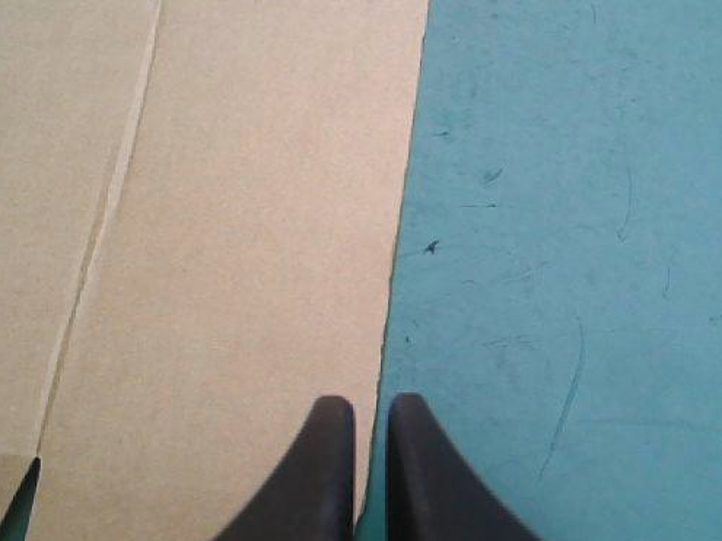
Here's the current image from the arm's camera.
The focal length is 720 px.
Point (657, 455) is how far from the camera? (in centimeters) Tell me briefly. Answer: The distance from the camera to point (657, 455) is 21.9 centimeters.
Can you tell how far point (632, 413) is from the camera? (in centimeters) Tell me briefly. Answer: Point (632, 413) has a depth from the camera of 22.2 centimeters.
What is the distance between point (559, 538) and point (657, 455), measured point to point? (in centimeters) Tell me briefly. Answer: The straight-line distance between point (559, 538) and point (657, 455) is 3.9 centimeters.
is point (559, 538) more distant from the lens than point (76, 220) Answer: Nope.
Depth to point (550, 331), please. (in centimeters) Tell me briefly. Answer: The range from the camera to point (550, 331) is 23.0 centimeters.
Compute the depth of point (308, 178) in camera coordinates. (in centimeters) Tell me briefly. Answer: Point (308, 178) sits 24.8 centimeters from the camera.
